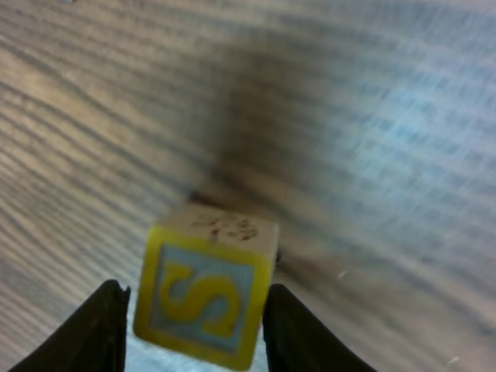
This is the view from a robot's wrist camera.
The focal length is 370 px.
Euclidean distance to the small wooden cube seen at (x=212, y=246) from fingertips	0.8 in
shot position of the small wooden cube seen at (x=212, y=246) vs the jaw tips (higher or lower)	higher
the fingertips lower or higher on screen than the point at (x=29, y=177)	lower
